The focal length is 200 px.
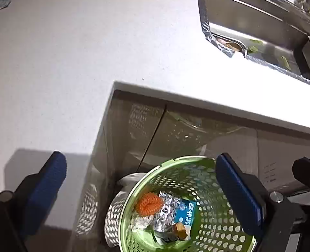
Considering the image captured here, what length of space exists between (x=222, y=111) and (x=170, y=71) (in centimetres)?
8.2

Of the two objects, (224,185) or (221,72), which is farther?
(221,72)

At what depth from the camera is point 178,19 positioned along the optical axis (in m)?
0.286

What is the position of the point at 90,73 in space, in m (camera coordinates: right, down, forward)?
(-0.075, -0.061, 0.217)

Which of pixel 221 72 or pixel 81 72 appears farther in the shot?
pixel 221 72

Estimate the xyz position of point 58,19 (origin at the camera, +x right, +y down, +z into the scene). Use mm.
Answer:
(-148, -160, 248)

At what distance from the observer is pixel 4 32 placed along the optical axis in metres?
0.224

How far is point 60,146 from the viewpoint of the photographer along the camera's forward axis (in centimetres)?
17.7

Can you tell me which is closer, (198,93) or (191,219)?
(198,93)

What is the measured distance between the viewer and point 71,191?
6.42 inches

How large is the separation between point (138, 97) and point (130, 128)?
0.115 metres

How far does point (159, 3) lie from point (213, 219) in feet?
1.700

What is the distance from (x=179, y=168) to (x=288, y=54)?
0.644 meters

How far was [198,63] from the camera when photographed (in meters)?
0.250

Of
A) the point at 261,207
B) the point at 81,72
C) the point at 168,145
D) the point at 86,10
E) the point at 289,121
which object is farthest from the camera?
the point at 168,145

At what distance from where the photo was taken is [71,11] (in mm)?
261

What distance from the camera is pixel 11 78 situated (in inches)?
7.70

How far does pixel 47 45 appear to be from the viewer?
22.5cm

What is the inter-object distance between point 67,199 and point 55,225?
0.027m

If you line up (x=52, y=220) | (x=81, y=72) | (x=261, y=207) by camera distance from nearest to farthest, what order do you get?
(x=261, y=207) < (x=52, y=220) < (x=81, y=72)

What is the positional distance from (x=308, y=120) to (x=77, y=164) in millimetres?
322

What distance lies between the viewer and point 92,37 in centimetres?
24.1

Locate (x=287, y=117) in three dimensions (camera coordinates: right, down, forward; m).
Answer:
(0.189, -0.007, 0.239)
